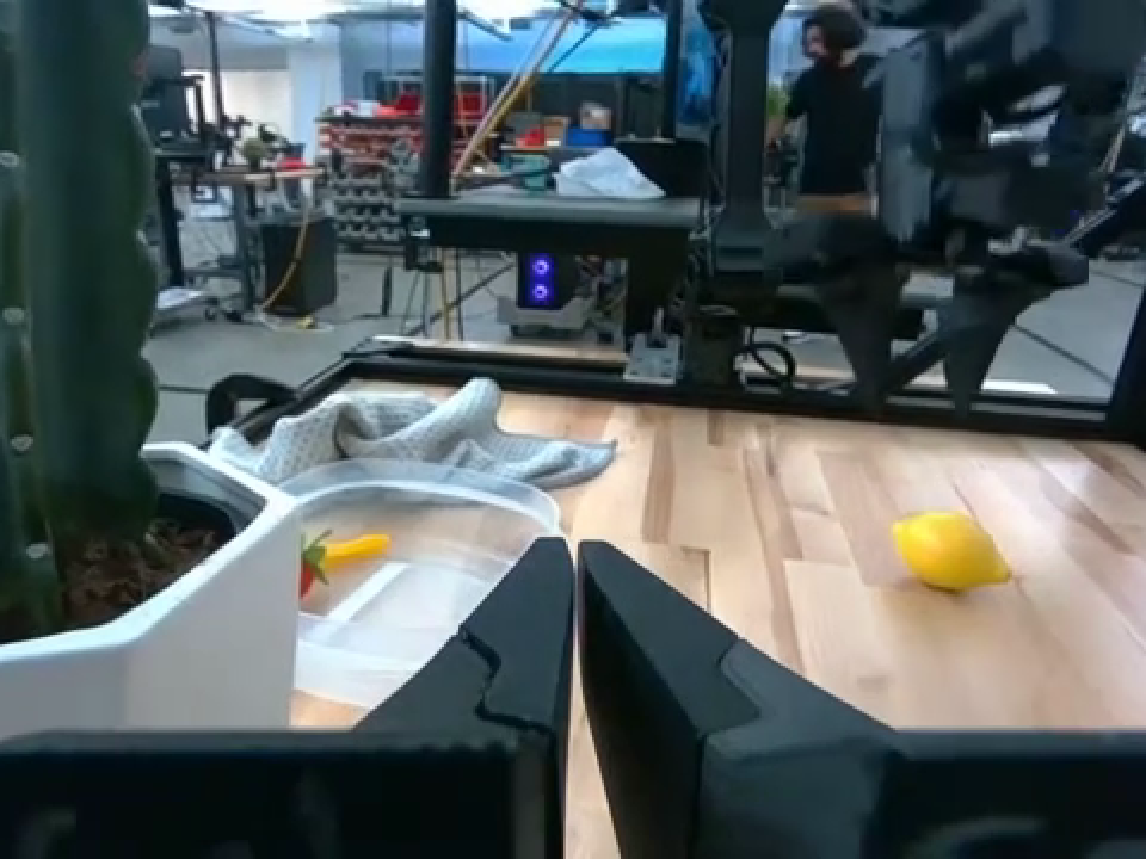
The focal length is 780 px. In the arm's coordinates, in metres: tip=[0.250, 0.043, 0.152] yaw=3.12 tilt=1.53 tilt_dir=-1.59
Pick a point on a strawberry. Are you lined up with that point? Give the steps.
Strawberry: pixel (318, 573)
Spot straight below the gripper: below the image
Error right in the image ~ -0.121 m
Error up in the image ~ 0.304 m
Image right, in the arm's axes = (cos(yaw), sin(yaw)) = (cos(3.12), sin(3.12)) = (-1.000, 0.022)
Image up, in the arm's axes = (-sin(yaw), cos(yaw)) = (-0.022, -1.000)
Move = error right * image right + error up * image up = -0.121 * (-1.000, 0.022) + 0.304 * (-0.022, -1.000) = (0.114, -0.307) m
Target = tip + move = (0.250, 0.043) + (0.114, -0.307) = (0.364, -0.264) m
Length of the move = sqrt(0.114**2 + (-0.307)**2) = 0.327 m
Lined up (within 0.02 m)? 0.327 >= 0.02, so no
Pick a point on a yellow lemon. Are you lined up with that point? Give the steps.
Yellow lemon: pixel (951, 552)
Spot straight below the gripper: below the image
Error right in the image ~ 0.259 m
Error up in the image ~ 0.308 m
Image right, in the arm's axes = (cos(yaw), sin(yaw)) = (cos(3.12), sin(3.12)) = (-1.000, 0.022)
Image up, in the arm's axes = (-sin(yaw), cos(yaw)) = (-0.022, -1.000)
Move = error right * image right + error up * image up = 0.259 * (-1.000, 0.022) + 0.308 * (-0.022, -1.000) = (-0.266, -0.302) m
Target = tip + move = (0.250, 0.043) + (-0.266, -0.302) = (-0.016, -0.259) m
Length of the move = sqrt((-0.266)**2 + (-0.302)**2) = 0.402 m
Lined up (within 0.02 m)? 0.402 >= 0.02, so no
